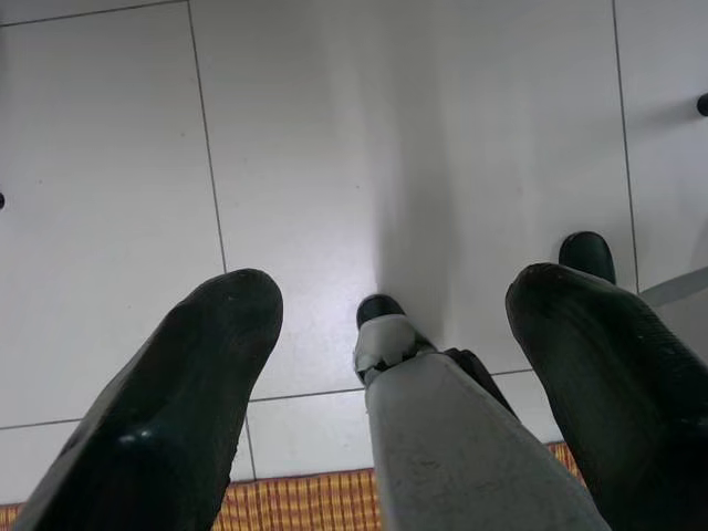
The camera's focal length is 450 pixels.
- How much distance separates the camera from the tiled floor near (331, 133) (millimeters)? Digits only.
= 619
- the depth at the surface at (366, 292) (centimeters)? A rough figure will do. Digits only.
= 63
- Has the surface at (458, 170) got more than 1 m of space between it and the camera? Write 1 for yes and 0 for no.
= 0
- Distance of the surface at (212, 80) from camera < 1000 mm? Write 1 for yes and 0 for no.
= 1
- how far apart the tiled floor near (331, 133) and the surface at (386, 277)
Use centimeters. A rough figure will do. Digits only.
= 21
